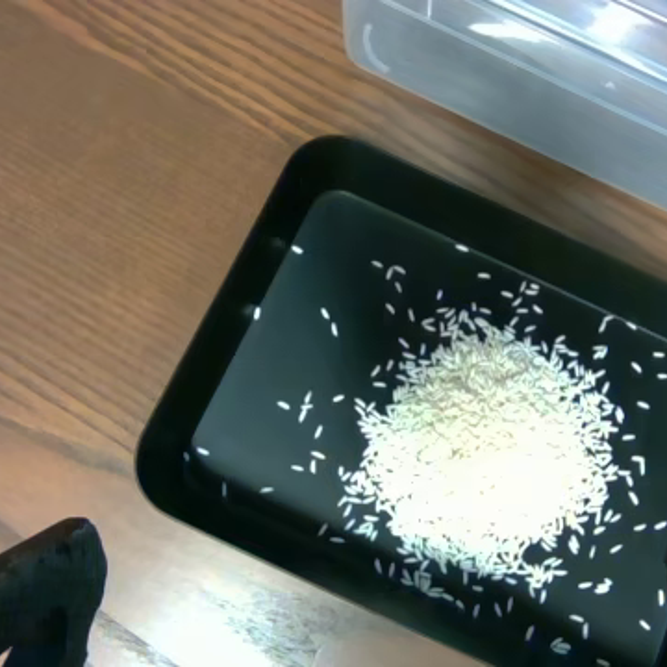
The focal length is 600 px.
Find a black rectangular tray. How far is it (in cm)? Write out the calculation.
Pixel: (352, 195)
Endpoints: (211, 304), (665, 514)
Apparent span = sqrt((665 - 211)**2 + (514 - 304)**2) = 500 px
Actual span ~ 24.5 cm
Distance = focal length * actual span / apparent span = 600 * 24.5 / 500 = 29.4 cm
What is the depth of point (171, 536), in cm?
28.2
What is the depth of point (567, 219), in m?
0.33
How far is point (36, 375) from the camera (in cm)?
29.1
